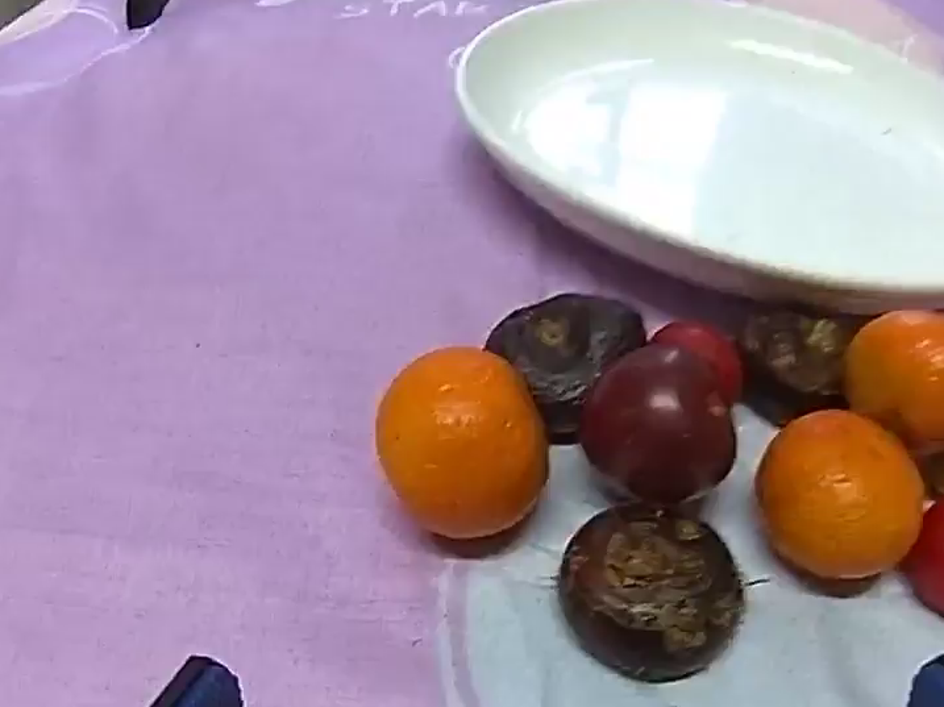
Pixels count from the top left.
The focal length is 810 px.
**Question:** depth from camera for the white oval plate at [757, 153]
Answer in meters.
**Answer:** 0.323

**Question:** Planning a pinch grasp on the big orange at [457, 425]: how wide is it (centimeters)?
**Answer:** 3.8

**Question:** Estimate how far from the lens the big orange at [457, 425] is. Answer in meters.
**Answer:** 0.180

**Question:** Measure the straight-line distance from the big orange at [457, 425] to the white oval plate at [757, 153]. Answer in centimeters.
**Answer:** 21.4

